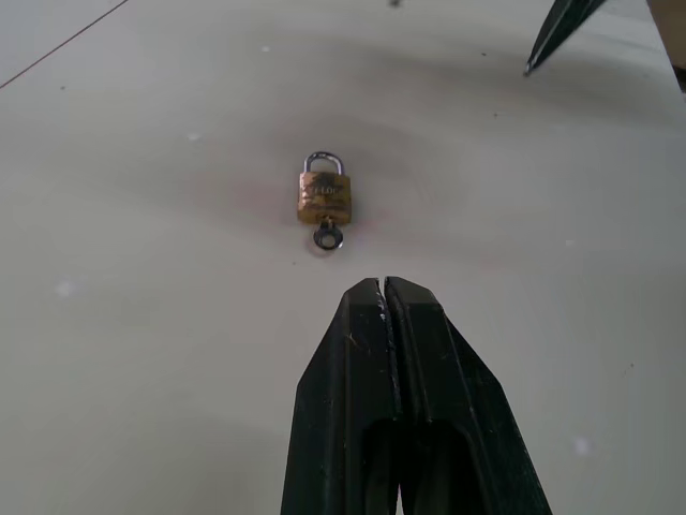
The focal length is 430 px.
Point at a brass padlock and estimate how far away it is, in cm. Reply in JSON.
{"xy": [325, 204], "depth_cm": 17.6}
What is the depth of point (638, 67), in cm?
30.3
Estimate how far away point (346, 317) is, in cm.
7.5
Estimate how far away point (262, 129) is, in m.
0.199
